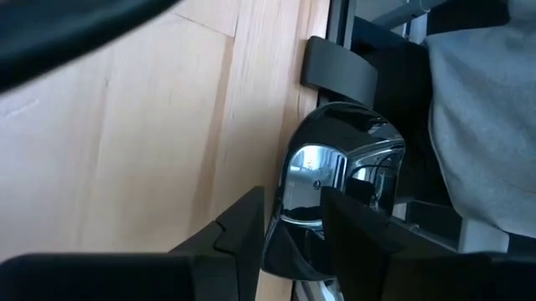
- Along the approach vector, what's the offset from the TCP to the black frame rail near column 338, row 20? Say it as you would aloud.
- eight centimetres
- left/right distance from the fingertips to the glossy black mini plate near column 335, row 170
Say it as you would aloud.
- two centimetres to the right
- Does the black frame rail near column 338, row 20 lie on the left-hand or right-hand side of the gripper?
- right
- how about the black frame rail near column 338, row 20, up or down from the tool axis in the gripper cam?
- up
